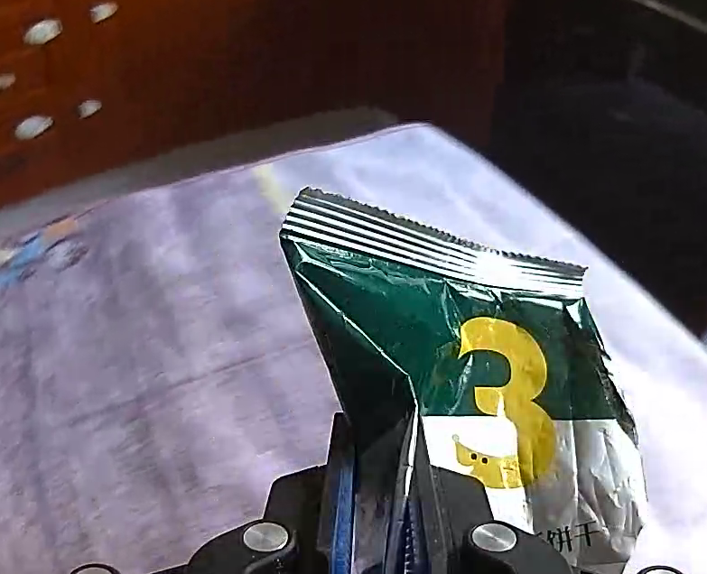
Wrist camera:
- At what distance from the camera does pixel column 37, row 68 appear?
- 1.066 m
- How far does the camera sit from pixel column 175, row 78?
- 1.268 m
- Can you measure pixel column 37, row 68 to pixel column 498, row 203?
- 1.119 m
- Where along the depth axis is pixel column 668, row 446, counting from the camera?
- 0.317 m
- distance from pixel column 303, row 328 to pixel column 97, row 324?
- 0.159 m
